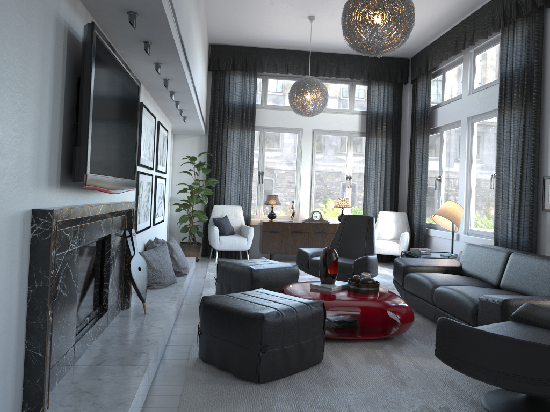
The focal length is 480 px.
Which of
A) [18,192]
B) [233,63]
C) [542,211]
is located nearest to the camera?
[18,192]

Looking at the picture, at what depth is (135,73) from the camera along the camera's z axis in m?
3.61

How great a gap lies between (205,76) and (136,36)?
406 cm

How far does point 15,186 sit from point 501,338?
2.04m

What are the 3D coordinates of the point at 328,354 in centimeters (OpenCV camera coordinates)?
(34, 107, 304)

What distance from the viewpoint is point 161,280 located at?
4142 millimetres

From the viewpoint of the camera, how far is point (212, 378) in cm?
258

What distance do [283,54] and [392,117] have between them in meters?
2.02

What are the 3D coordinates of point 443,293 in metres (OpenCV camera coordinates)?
(1.28, 0.81, 3.63)

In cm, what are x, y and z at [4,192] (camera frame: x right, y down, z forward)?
(-88, 2, 155)

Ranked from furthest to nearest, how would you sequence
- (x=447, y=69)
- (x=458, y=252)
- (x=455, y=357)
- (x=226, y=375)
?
(x=447, y=69) > (x=458, y=252) > (x=226, y=375) > (x=455, y=357)

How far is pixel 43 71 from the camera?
1840 mm

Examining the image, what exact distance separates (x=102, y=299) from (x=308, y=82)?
385 centimetres

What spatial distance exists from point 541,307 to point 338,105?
5.42m

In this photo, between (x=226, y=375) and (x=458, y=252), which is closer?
(x=226, y=375)

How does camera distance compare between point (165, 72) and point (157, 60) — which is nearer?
point (157, 60)

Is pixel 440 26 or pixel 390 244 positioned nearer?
pixel 440 26

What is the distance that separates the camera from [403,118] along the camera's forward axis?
25.5ft

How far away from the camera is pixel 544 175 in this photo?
4.50 meters

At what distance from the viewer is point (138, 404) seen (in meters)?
2.04

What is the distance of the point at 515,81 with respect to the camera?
4.84 metres

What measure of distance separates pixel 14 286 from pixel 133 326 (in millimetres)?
1403

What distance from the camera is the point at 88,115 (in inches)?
80.9
